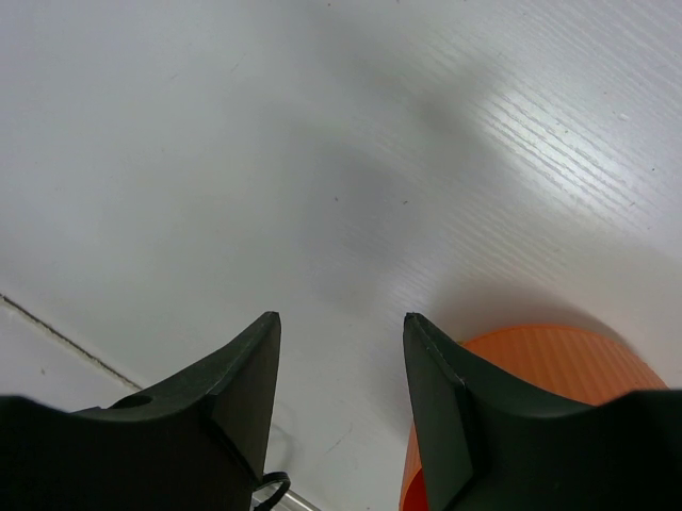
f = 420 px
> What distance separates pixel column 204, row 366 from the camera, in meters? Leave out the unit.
0.095
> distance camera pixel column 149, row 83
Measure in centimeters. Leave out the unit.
25.3
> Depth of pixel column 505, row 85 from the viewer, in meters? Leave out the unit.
0.209
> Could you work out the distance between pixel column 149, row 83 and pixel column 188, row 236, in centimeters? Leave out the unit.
9.8
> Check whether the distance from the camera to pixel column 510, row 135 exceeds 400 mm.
no
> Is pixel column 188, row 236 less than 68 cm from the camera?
yes
